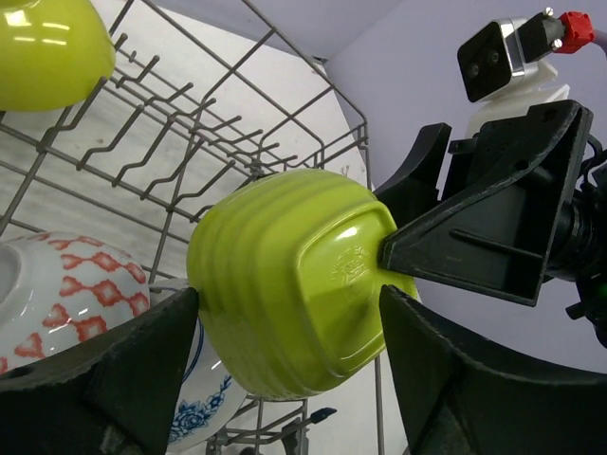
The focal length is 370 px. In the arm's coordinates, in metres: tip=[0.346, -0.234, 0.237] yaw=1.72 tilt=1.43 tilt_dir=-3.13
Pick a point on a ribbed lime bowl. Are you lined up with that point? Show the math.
Ribbed lime bowl: pixel (270, 265)
Where the gripper would land, going straight down: (289, 291)
Gap right in the picture ≈ -0.019 m
Gap up in the picture ≈ 0.002 m
Picture right, in the arm's axes = (cos(yaw), sin(yaw)) = (cos(1.72), sin(1.72)) = (-0.149, 0.989)
Picture up, in the arm's axes = (-sin(yaw), cos(yaw)) = (-0.989, -0.149)
Move = gap right × picture right + gap up × picture up = -0.019 × (-0.149, 0.989) + 0.002 × (-0.989, -0.149) = (0.001, -0.019) m
Target = tip + move = (0.346, -0.234) + (0.001, -0.019) = (0.347, -0.253) m
Distance to move = √(0.001² + (-0.019)²) = 0.019 m
Lined up (within 0.02 m)? 0.019 < 0.02, so yes
